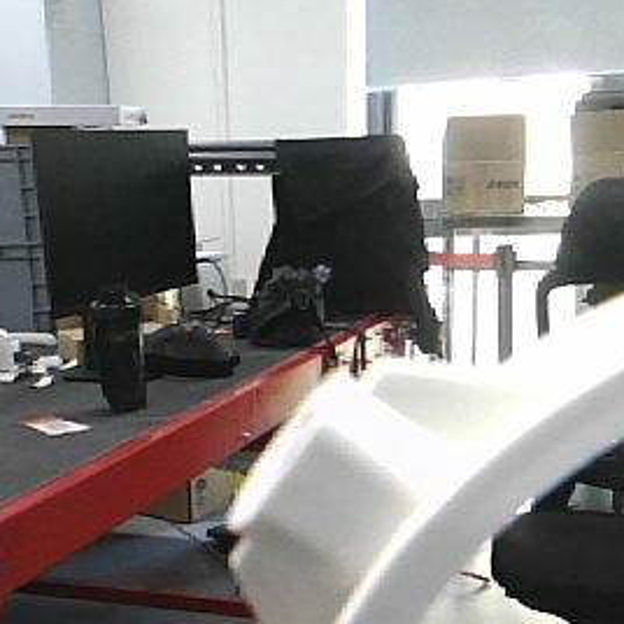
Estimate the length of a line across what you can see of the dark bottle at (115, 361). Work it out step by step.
Real size ≈ 19.9 cm
Edge pixels: (110, 289), (120, 410)
Size in the image = √((120 − 110)² + (410 − 289)²) = 121 px
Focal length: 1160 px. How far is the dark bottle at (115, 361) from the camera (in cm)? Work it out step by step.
Depth = focal length × real size / size in the image = 1160 × 19.9 / 121 = 190.8 cm
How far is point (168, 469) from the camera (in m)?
1.819
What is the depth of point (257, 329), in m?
2.519
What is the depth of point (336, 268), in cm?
285.2
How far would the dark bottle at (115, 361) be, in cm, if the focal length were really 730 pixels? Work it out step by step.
Depth = focal length × real size / size in the image = 730 × 19.9 / 121 = 120.1 cm
